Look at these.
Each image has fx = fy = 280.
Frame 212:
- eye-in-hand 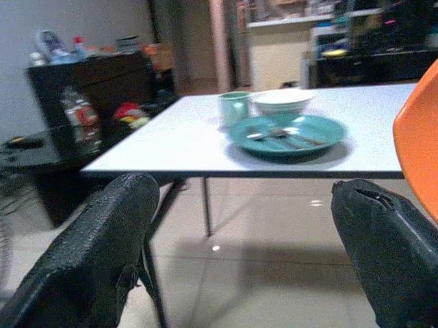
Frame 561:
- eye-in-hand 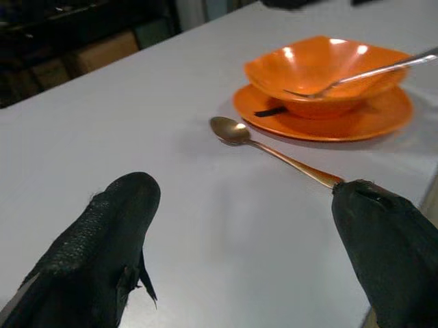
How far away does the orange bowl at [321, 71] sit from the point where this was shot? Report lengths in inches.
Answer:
Depth: 16.6 inches.
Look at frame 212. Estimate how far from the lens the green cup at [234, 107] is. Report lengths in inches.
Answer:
About 27.0 inches.
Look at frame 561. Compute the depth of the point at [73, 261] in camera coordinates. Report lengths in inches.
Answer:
I'd say 2.3 inches.
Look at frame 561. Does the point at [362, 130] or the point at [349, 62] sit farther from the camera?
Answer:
The point at [349, 62] sits farther back.
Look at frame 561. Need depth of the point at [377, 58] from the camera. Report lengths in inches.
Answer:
Approximately 14.9 inches.
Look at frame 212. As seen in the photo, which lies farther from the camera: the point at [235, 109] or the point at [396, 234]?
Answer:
It's the point at [235, 109].
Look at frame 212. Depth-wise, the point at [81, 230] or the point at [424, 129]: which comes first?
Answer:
That's the point at [81, 230].
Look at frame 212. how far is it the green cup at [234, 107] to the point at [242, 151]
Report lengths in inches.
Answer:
Just about 6.2 inches.
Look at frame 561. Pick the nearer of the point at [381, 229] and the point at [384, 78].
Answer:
the point at [381, 229]
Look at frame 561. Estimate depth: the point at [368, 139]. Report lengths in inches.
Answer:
That's 13.3 inches.
